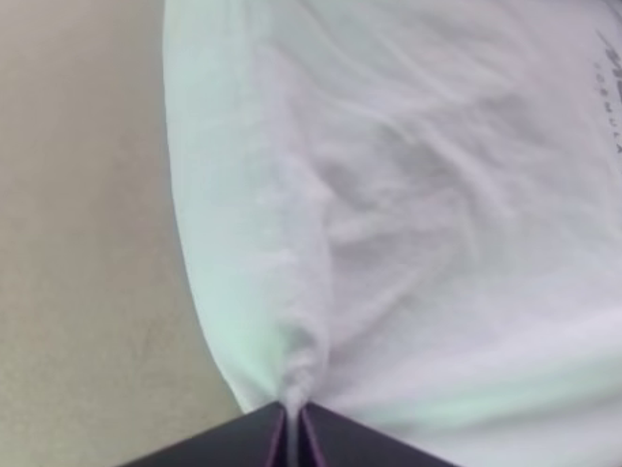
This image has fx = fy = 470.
Would you say the surface at (38, 166) sits under 20 cm away from the camera? (yes/no)
Answer:
yes
Would you say the surface at (33, 345) sits under 6 cm away from the camera? (yes/no)
Answer:
no
Would you say the surface at (68, 219) sits under 6 cm away from the camera? (yes/no)
Answer:
no
Would you say the surface at (72, 87) sits under 30 cm away from the camera? (yes/no)
Answer:
yes
Would you say the surface at (108, 67) sits under 7.5 cm away from the camera? (yes/no)
Answer:
no
Would you say the surface at (140, 294) sits under 20 cm away from the camera? (yes/no)
Answer:
yes
